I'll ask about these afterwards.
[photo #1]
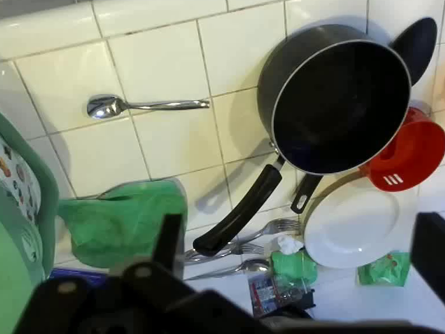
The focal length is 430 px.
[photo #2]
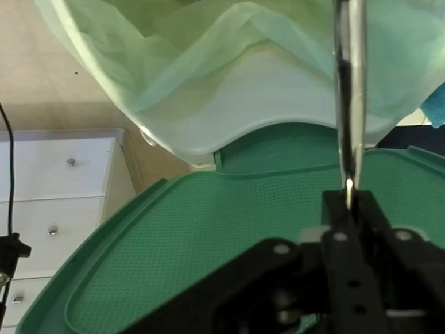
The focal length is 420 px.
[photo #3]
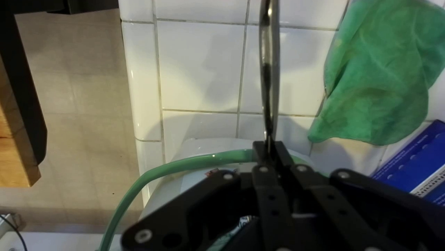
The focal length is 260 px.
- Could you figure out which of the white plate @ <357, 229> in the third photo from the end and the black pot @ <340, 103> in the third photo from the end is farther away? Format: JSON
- {"value": "white plate"}
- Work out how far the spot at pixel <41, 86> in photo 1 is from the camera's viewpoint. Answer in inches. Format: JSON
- {"value_in": 20.9}
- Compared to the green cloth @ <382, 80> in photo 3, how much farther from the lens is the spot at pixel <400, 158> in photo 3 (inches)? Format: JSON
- {"value_in": 2.2}
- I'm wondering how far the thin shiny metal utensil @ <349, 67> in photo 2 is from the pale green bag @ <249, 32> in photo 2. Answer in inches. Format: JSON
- {"value_in": 8.1}
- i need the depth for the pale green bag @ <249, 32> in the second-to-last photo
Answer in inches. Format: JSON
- {"value_in": 13.1}
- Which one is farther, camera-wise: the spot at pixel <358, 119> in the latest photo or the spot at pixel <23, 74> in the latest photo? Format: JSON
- {"value": "spot at pixel <23, 74> in the latest photo"}
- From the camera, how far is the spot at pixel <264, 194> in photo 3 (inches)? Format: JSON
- {"value_in": 3.9}
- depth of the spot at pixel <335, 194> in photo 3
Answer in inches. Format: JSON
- {"value_in": 3.9}
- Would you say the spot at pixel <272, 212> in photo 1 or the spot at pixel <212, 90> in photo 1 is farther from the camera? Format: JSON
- {"value": "spot at pixel <272, 212> in photo 1"}
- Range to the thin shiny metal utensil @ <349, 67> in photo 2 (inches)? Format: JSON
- {"value_in": 5.5}
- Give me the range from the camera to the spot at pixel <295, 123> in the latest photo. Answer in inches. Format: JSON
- {"value_in": 14.0}
